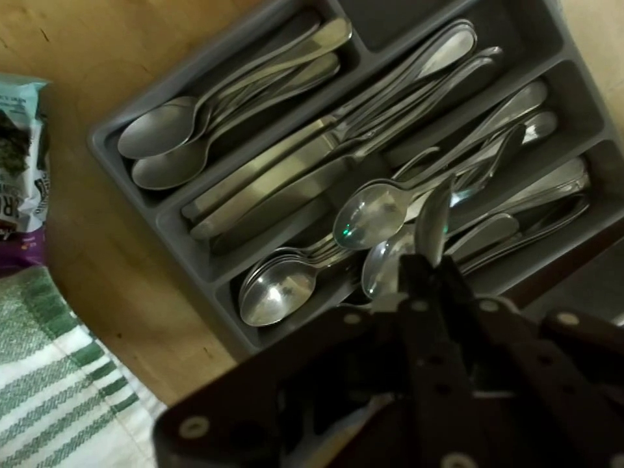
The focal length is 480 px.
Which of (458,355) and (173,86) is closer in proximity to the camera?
(458,355)

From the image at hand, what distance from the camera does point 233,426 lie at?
0.282 feet

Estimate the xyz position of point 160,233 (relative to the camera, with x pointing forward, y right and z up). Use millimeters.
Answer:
(335, -104, 1)

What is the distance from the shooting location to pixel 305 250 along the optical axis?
0.37m

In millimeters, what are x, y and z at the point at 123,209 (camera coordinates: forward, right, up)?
(379, -146, 19)

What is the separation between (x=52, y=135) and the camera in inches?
14.40

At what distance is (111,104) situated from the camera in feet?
1.18

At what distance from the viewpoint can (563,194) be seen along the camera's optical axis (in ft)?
1.18

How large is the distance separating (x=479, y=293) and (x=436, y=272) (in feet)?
0.74

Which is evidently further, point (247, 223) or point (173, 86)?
point (247, 223)

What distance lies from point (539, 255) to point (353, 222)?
0.14 m

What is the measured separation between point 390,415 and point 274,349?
0.03 meters

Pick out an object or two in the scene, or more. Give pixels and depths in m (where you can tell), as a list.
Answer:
- cutlery (276,290): 0.355 m
- spoon (435,221)
- striped towel (2,383): 0.245 m

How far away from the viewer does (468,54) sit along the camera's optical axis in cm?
32.9

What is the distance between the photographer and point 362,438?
8.5cm

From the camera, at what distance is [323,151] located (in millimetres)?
348

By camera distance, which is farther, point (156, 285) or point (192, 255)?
point (156, 285)

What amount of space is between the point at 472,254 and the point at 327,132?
0.473 feet
